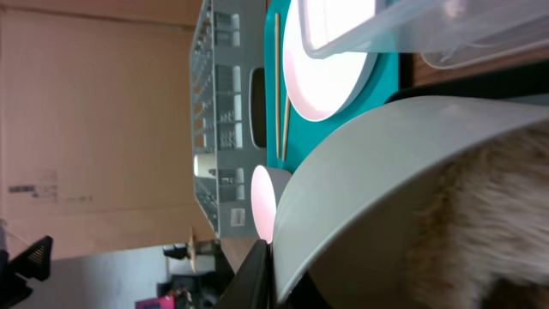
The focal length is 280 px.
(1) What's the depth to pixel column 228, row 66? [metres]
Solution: It's 0.51 m away.
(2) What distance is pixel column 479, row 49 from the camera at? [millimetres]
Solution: Depth: 171 mm.
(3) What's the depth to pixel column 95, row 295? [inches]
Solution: I'd say 119 in.
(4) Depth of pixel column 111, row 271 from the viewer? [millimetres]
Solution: The depth is 3071 mm.
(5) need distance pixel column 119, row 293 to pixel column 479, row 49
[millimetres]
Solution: About 3831 mm apart.
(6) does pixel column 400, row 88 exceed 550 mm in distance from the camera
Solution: No
